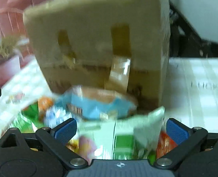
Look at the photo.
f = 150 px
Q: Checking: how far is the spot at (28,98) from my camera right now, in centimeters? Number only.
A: 40.5
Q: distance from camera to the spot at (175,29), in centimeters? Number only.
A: 84.0
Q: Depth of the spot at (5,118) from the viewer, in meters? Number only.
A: 0.349
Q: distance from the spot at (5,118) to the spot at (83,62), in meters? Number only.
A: 0.304
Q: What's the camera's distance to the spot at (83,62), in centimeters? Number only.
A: 26.4
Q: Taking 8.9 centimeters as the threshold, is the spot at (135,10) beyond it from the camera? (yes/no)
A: yes
